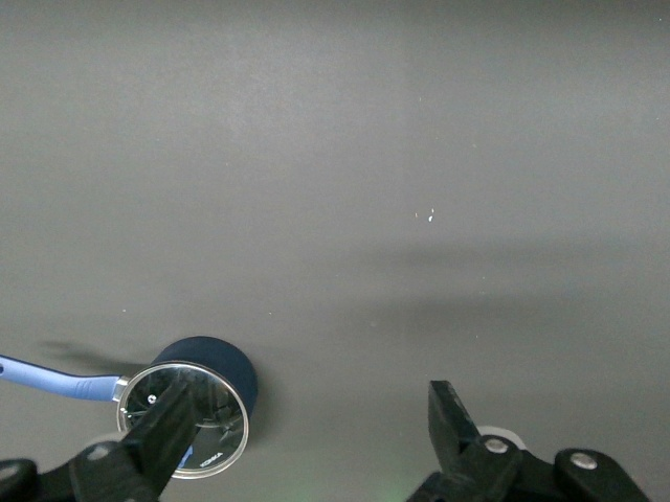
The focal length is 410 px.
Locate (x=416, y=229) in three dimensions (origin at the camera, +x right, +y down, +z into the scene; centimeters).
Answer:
(10.2, -3.4, 53.5)

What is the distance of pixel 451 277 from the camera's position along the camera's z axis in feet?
1.806

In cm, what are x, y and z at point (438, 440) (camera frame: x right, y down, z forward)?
(3.4, 6.2, 13.6)

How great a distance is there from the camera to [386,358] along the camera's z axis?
583 mm

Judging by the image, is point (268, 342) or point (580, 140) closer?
point (580, 140)

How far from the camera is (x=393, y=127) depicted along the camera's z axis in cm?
50.3

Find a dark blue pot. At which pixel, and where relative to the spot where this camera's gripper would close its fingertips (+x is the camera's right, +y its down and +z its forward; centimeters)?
(231, 366), offset (-13.5, 9.0, 39.1)

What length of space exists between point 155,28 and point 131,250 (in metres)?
0.282

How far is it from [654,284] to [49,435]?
0.917 metres

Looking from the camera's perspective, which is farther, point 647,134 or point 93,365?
point 93,365

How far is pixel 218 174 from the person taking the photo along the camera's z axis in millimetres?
524

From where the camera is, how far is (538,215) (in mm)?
526

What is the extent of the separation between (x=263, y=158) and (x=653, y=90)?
482 mm

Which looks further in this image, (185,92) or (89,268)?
(89,268)

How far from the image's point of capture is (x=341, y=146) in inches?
20.12

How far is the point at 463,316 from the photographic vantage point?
1.850ft

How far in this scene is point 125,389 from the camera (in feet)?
1.706

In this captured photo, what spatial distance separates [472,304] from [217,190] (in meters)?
0.377
